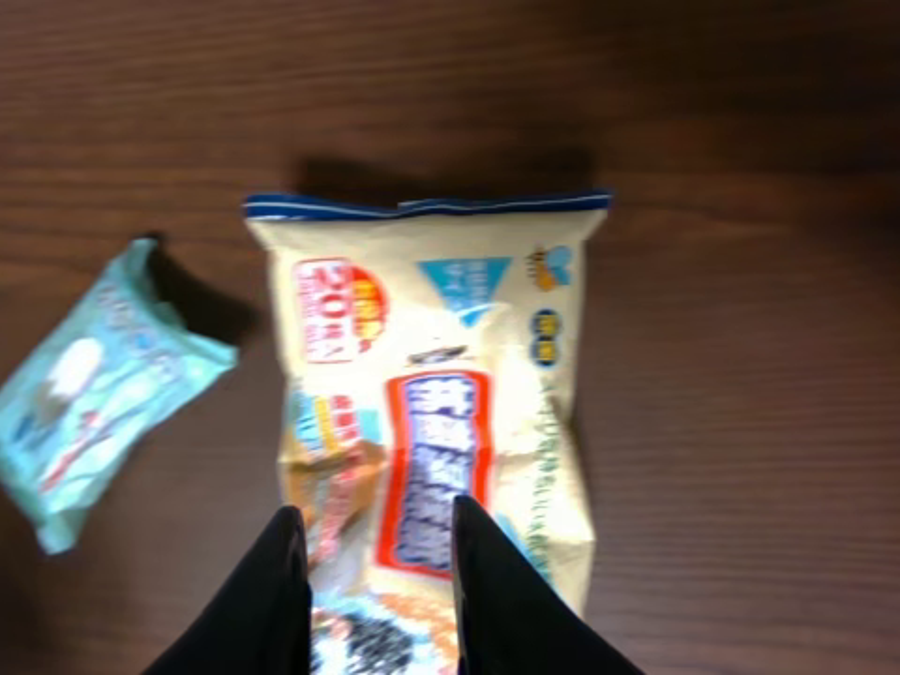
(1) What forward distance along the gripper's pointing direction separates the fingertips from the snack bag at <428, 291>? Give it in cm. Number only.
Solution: 12.4
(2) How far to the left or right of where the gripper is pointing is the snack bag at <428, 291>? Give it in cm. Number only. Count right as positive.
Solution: 2.2
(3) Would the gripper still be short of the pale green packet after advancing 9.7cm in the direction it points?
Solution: yes
